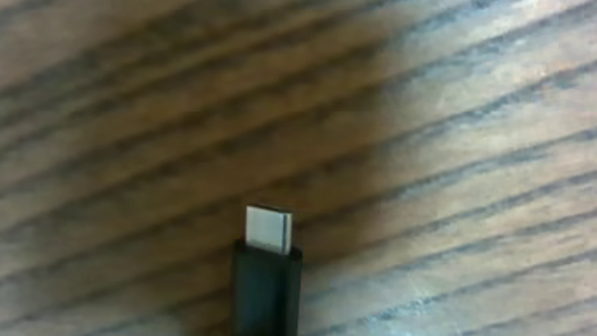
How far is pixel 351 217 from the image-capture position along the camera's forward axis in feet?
0.29

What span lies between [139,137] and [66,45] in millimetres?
18

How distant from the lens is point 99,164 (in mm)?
85

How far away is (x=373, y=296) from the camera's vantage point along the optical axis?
9.3 cm

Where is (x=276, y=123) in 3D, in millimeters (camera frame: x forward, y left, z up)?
(85, 4, 7)

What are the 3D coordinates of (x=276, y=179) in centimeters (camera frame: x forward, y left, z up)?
(8.7, 0.4, -0.2)

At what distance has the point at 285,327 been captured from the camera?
88 mm

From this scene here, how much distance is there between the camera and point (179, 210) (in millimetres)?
88

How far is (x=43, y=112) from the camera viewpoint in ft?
0.27

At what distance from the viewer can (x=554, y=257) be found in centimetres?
9.3

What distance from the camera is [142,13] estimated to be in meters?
0.08

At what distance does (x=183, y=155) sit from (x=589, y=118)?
0.07 metres

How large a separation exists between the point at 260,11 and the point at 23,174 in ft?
0.16

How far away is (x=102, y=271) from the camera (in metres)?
0.09

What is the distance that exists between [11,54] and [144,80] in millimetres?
21

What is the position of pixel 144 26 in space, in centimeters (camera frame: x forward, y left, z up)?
(8.0, 2.4, 2.2)

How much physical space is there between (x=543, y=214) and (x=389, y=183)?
0.03 metres
